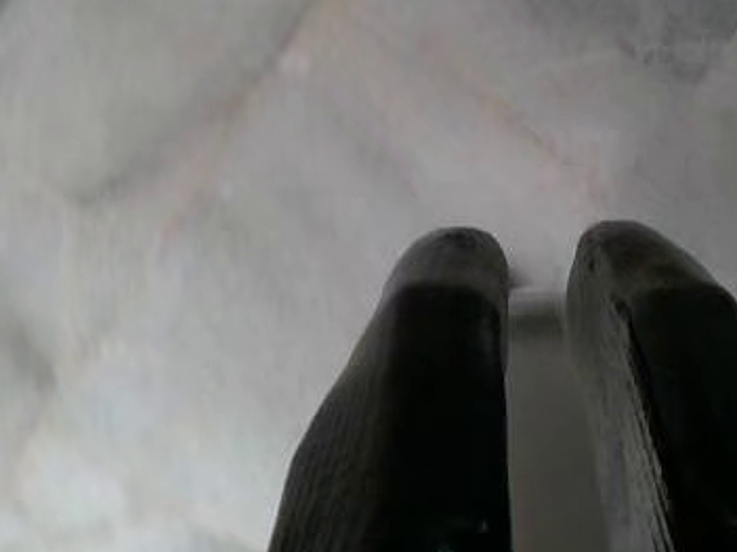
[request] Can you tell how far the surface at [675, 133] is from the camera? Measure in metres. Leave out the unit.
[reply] 0.619
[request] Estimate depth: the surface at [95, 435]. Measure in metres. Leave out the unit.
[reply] 0.687
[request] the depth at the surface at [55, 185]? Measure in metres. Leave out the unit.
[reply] 0.682
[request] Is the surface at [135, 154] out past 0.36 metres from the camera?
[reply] yes
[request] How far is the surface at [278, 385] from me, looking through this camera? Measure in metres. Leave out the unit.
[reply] 0.667
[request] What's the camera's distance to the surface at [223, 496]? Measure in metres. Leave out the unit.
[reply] 0.676
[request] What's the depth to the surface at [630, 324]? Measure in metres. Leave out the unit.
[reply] 0.069
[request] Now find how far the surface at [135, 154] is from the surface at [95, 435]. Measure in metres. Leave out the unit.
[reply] 0.215
